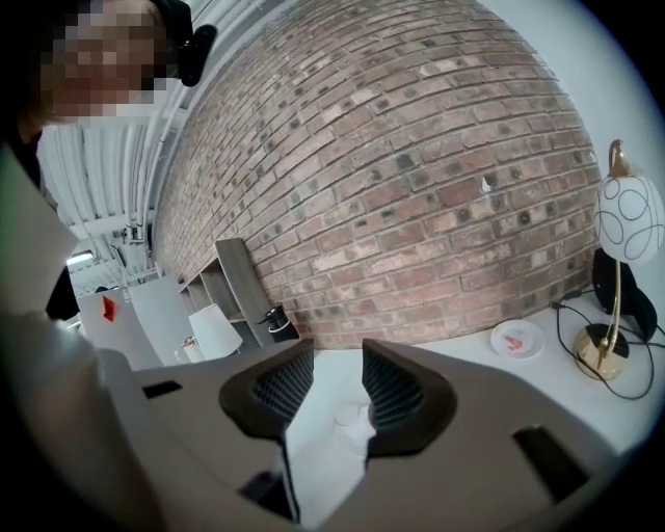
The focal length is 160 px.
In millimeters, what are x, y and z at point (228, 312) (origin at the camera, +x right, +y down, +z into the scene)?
(-560, 241, 698)

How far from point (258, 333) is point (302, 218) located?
47.4 cm

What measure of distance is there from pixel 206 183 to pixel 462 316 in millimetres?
1290

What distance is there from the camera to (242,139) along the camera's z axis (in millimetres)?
503

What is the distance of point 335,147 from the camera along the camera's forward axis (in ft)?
1.27

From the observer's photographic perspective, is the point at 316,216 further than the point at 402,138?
Yes

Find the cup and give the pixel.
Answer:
[350, 417]

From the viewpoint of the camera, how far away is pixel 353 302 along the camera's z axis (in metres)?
0.50

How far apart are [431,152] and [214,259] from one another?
79.9 centimetres

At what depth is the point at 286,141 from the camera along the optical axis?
1.434 ft

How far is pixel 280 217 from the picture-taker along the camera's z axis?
1.732ft

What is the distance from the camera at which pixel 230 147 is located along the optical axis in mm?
540

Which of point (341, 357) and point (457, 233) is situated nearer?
point (457, 233)

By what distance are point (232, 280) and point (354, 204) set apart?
0.52 m

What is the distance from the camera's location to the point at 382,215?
39.6 centimetres

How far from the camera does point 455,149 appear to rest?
10.88 inches

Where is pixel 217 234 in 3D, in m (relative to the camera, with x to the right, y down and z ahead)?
(-0.644, -0.168, 0.722)

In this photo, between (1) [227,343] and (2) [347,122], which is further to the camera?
(1) [227,343]
